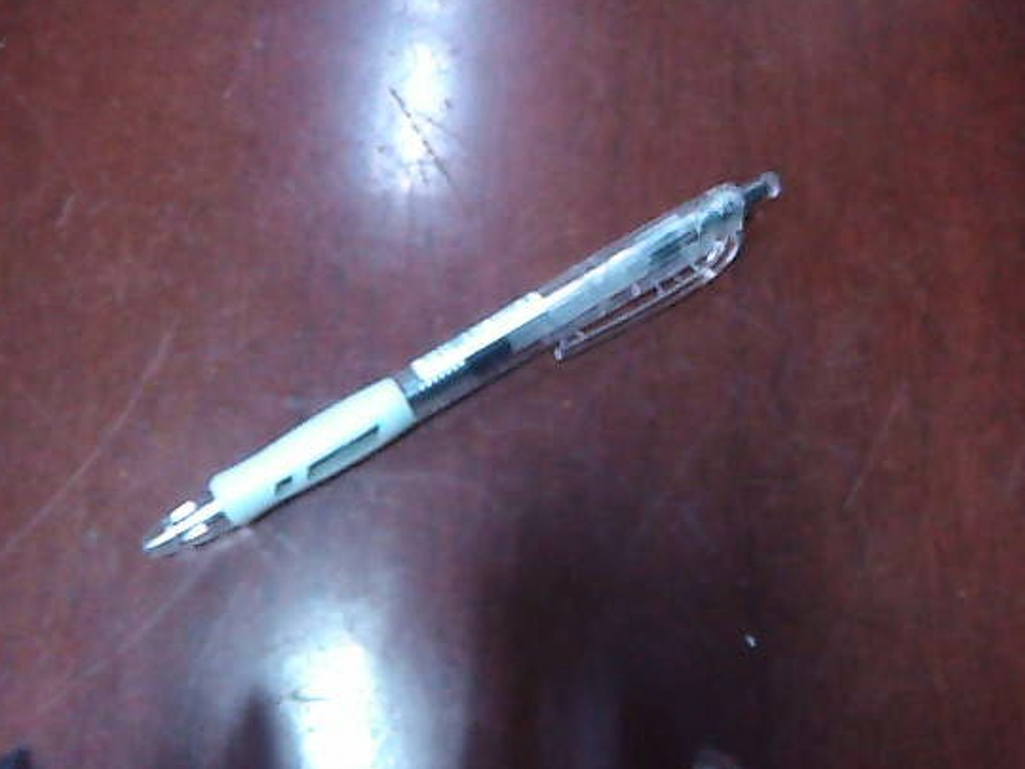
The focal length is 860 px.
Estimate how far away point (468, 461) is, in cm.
17.1
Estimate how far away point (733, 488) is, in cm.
16.7
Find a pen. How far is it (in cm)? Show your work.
Pixel: (670, 256)
Edges: (147, 552), (750, 212)
Apparent span = sqrt((750 - 147)**2 + (552 - 212)**2) = 692 px
Real span ~ 14.0 cm
Distance = focal length * real span / apparent span = 860 * 14.0 / 692 = 17.4 cm
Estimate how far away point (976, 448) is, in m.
0.166
